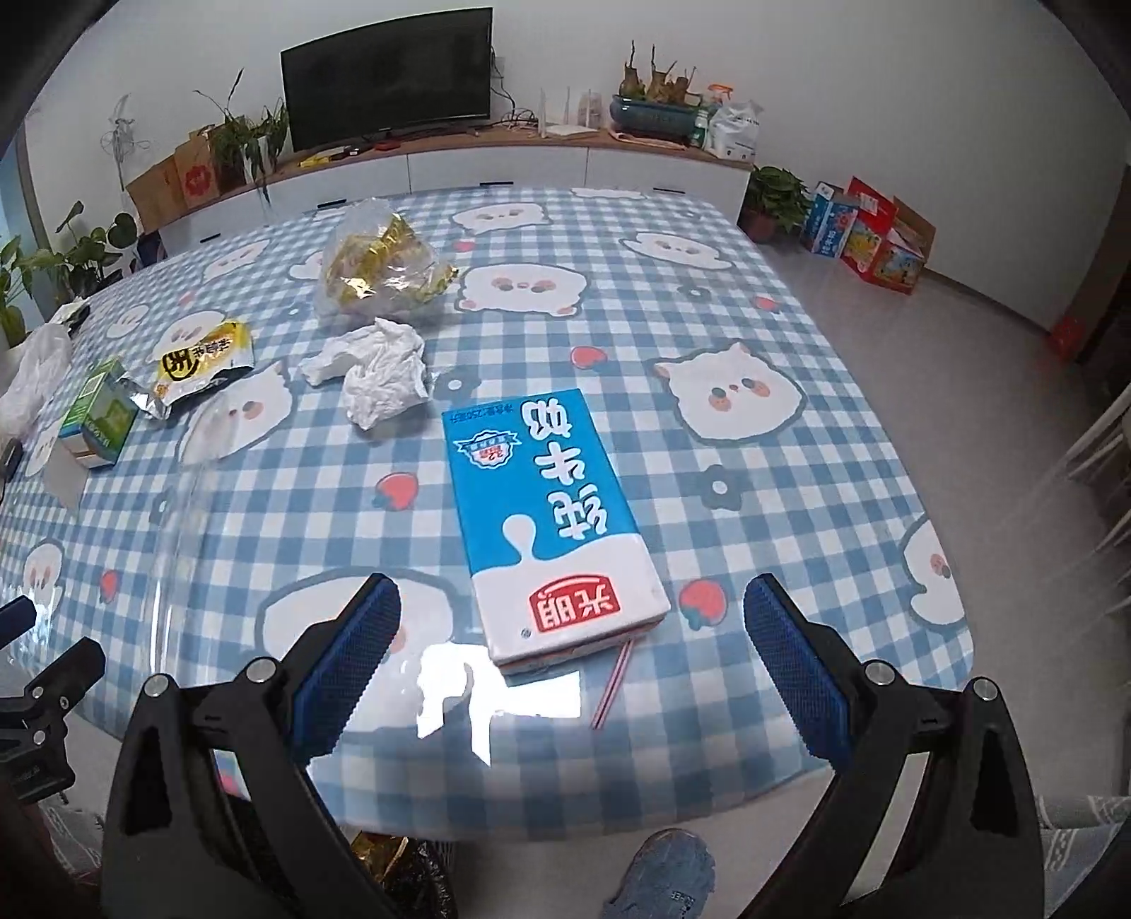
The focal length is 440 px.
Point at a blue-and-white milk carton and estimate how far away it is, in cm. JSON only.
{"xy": [545, 517], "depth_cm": 16.0}
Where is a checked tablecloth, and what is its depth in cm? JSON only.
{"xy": [778, 495], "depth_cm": 22.3}
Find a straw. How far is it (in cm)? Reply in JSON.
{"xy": [613, 679], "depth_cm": 16.3}
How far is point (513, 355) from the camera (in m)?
0.27
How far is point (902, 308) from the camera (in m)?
1.44
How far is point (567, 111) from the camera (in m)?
1.16
